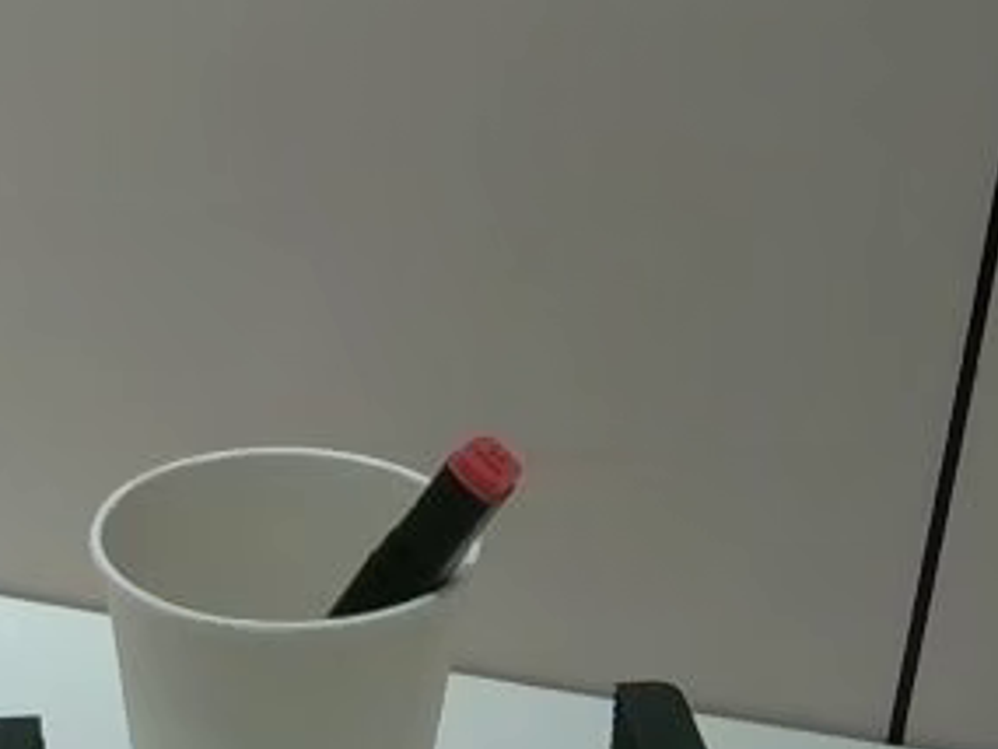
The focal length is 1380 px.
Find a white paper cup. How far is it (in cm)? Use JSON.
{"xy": [274, 726], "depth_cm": 27.4}
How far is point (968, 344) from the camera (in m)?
0.36
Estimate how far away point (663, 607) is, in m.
0.42
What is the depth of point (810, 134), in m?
0.36
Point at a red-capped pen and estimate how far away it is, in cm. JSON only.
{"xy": [425, 526], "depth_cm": 27.2}
